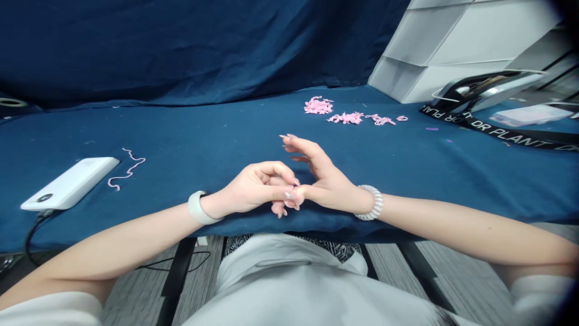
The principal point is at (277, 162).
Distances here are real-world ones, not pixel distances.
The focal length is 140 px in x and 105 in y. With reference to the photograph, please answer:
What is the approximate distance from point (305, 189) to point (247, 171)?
0.076m

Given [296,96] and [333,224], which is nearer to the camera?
[333,224]

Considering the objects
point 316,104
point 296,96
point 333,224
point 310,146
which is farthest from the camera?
point 296,96

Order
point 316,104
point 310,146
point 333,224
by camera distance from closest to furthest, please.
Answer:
point 310,146 → point 333,224 → point 316,104

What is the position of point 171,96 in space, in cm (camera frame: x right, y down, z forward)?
(-43.3, -35.9, 58.0)

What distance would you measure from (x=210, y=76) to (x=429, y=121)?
732 mm

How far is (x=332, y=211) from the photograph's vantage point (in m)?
0.219

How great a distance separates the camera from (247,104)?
0.573 meters

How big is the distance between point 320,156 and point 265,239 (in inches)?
12.55

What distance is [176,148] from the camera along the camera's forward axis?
1.239ft

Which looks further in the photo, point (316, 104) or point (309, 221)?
point (316, 104)

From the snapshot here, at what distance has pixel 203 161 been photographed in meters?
0.327

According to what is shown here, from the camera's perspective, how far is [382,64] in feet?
1.754

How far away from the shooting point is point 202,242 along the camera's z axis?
791mm

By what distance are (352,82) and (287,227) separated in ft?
2.473

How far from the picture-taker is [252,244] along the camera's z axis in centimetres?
33.8

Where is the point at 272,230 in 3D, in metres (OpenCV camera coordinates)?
(-0.009, 0.138, 0.218)

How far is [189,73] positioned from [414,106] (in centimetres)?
78.9

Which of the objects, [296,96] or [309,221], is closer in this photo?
[309,221]

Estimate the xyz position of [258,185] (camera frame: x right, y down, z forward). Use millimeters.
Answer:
(-22, 35, 163)

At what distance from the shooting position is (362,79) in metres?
0.590

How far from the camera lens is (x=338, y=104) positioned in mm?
499

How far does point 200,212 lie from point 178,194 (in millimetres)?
121
